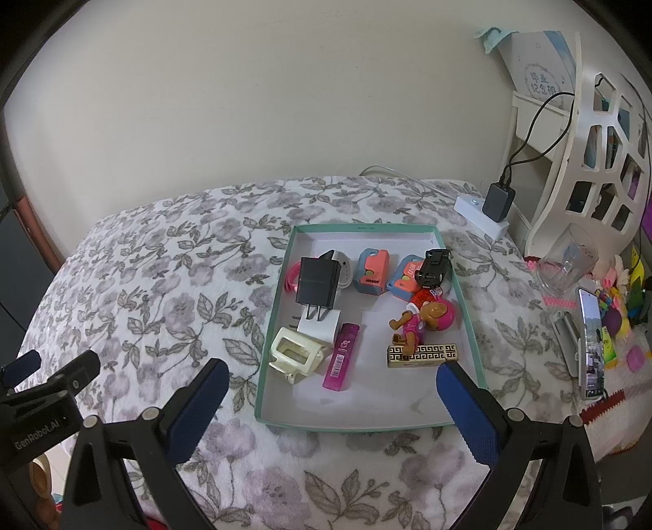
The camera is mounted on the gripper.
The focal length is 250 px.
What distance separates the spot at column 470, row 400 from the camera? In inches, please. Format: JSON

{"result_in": 3.0}

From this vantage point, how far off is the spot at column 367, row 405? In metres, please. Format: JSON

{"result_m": 0.237}

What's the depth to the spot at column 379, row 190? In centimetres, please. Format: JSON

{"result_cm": 50.6}

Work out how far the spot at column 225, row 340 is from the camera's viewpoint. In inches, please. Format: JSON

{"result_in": 11.8}

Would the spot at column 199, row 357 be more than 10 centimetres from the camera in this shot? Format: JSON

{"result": true}

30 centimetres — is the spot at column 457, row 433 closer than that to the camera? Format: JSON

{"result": true}

